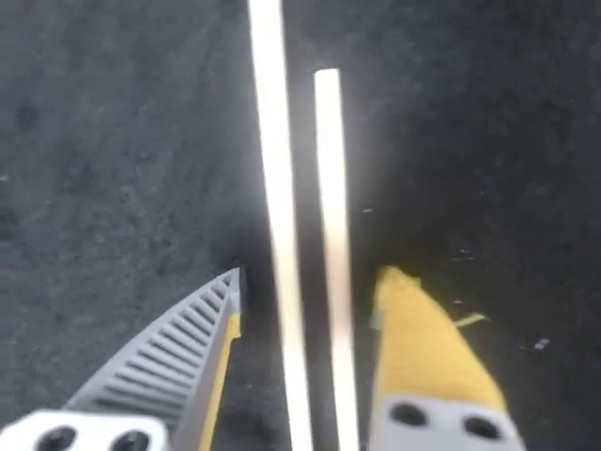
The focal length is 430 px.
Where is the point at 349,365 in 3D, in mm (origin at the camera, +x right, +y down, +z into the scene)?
(20, 50, 146)

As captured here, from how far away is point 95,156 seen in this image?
11.9 cm

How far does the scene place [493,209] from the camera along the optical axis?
0.126m

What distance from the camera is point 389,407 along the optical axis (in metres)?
0.076

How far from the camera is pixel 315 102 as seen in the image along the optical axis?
0.376 feet

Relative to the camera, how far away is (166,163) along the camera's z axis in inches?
4.73

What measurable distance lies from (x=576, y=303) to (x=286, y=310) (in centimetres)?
9.3

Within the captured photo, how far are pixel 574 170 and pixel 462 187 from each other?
0.104 feet

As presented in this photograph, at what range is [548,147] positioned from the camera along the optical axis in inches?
4.72

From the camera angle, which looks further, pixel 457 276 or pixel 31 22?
pixel 457 276

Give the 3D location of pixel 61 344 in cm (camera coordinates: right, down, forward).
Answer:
(-7.6, 4.2, 14.3)

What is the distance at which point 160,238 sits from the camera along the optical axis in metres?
0.129

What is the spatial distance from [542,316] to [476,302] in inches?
0.90

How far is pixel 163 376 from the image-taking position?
8.7cm

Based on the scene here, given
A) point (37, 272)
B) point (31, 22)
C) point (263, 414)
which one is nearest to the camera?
point (31, 22)

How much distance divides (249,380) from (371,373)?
0.042 metres

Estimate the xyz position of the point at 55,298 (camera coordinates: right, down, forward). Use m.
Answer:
(-0.074, 0.025, 0.136)

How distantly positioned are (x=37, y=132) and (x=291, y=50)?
0.238 feet

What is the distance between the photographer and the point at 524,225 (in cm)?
12.8

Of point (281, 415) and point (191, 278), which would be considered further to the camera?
point (281, 415)

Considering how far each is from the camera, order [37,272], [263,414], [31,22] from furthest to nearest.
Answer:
[263,414] > [37,272] > [31,22]

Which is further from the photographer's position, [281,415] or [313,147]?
[281,415]
